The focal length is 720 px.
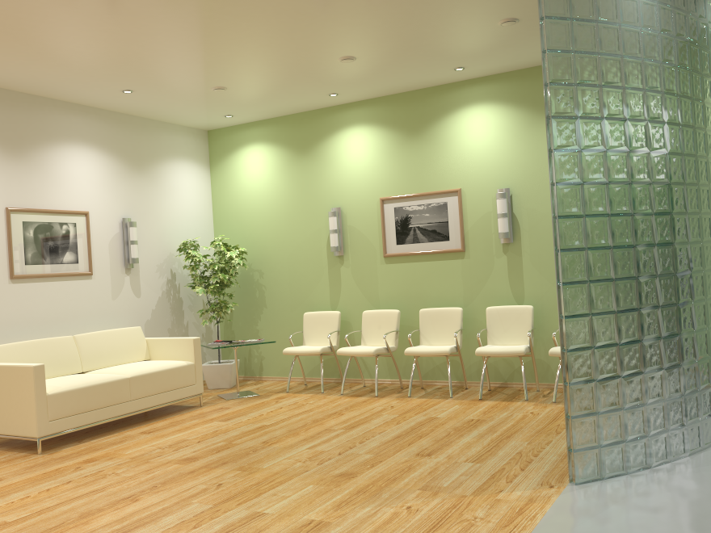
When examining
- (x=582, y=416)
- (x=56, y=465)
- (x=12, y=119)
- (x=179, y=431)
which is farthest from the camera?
(x=12, y=119)

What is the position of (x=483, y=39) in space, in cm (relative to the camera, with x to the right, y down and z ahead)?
(115, -204, 644)

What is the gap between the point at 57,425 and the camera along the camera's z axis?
19.8 ft

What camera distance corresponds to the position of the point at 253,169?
9.25 m

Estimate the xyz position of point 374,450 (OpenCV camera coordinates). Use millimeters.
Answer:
(142, 1380, 5386)

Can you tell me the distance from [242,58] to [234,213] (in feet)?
10.5

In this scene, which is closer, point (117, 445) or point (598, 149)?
point (598, 149)

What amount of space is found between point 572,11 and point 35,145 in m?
5.39

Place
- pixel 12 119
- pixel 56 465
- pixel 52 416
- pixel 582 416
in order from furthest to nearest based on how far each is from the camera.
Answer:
1. pixel 12 119
2. pixel 52 416
3. pixel 56 465
4. pixel 582 416

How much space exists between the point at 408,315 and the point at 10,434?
427 cm

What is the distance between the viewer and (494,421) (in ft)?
20.1

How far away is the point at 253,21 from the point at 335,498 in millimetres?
3613

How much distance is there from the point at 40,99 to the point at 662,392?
251 inches

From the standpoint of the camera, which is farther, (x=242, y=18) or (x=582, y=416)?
(x=242, y=18)

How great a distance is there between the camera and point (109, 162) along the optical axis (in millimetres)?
8059

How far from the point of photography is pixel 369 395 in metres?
7.71

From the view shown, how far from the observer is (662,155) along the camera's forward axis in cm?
472

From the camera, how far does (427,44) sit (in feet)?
21.2

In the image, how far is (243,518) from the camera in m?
4.03

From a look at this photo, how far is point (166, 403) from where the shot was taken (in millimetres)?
7193

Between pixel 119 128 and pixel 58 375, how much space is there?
3.00 m

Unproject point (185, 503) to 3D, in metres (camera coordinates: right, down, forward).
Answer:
(-1.04, 1.45, 4.37)

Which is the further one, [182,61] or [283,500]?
[182,61]
